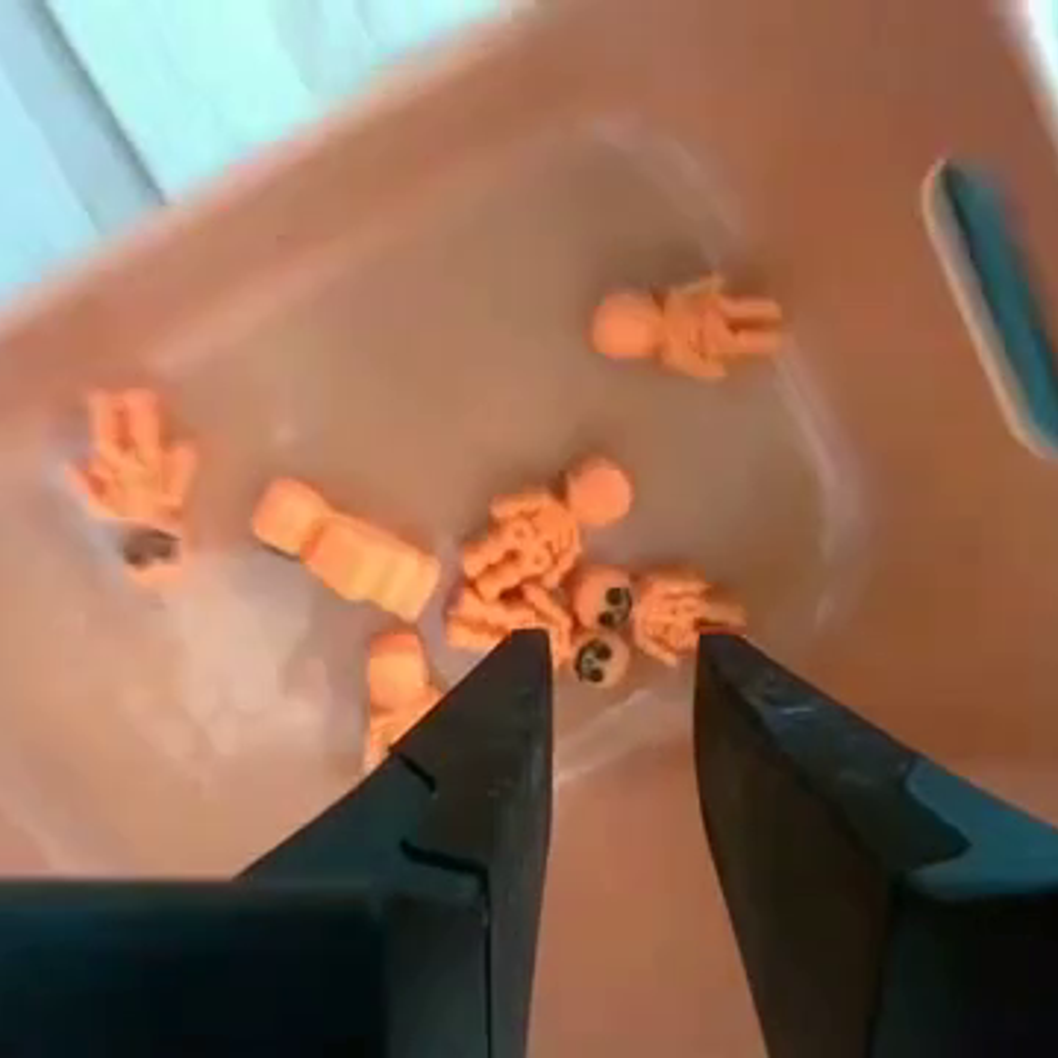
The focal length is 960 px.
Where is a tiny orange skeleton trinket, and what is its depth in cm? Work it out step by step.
Pixel: (130, 483)
Endpoints: (120, 550), (143, 390)
Apparent size = sqrt((143 - 120)**2 + (550 - 390)**2) = 162 px
True size ~ 2.9 cm
Distance = focal length * true size / apparent size = 960 * 2.9 / 162 = 17.2 cm
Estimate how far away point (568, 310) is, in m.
0.18
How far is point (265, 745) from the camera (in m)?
0.19
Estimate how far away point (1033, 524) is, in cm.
14.8
